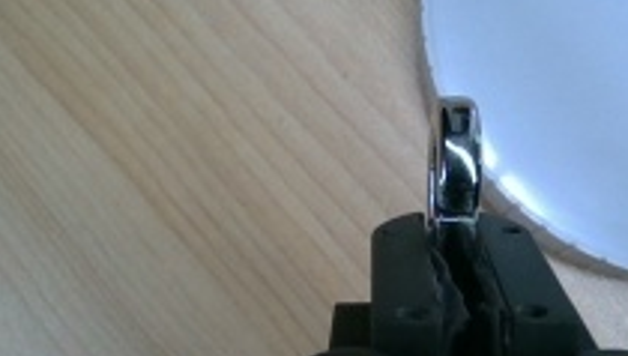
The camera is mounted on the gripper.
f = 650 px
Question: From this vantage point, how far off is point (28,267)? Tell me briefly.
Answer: 21.4cm, roughly.

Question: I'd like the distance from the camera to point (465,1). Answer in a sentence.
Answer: I'd estimate 20.6cm.

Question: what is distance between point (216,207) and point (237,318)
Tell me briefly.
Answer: approx 3.6cm

